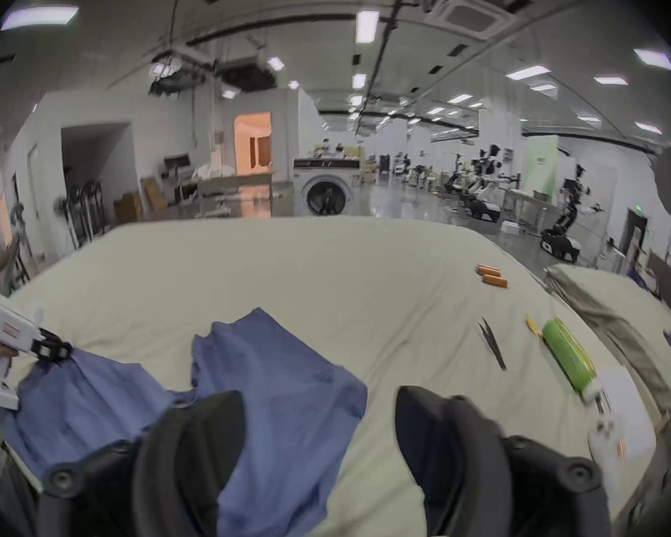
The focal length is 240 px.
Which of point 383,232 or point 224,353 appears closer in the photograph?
point 224,353

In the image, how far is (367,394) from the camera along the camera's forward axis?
0.269m

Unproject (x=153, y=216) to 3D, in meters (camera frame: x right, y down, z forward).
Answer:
(-3.973, -1.240, 4.116)

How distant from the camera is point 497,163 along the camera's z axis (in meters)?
3.618

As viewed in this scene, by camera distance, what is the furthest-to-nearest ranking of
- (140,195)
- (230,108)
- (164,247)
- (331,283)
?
(230,108) > (140,195) > (164,247) > (331,283)

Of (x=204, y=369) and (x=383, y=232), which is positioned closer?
(x=204, y=369)

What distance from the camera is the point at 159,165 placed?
4.514 metres

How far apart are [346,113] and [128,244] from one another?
28.385ft

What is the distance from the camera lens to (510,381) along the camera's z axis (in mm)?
269

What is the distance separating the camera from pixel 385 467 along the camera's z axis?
0.599 feet

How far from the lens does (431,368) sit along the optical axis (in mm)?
305

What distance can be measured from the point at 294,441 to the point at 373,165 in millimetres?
8453

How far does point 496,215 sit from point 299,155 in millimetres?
5336

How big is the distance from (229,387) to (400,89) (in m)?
9.722

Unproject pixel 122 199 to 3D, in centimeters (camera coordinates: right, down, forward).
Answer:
(-490.6, -175.1, 386.9)

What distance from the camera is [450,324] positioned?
397 mm

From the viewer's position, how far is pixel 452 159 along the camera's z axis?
730.1 centimetres
